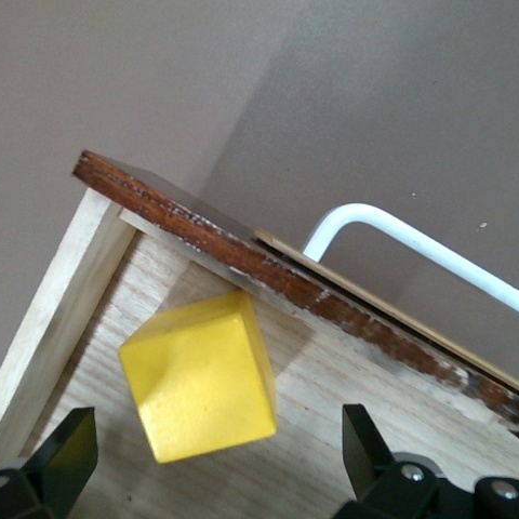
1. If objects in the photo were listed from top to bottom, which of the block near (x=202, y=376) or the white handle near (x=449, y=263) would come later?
the block
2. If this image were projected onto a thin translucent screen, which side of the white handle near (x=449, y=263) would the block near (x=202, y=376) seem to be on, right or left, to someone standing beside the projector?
left
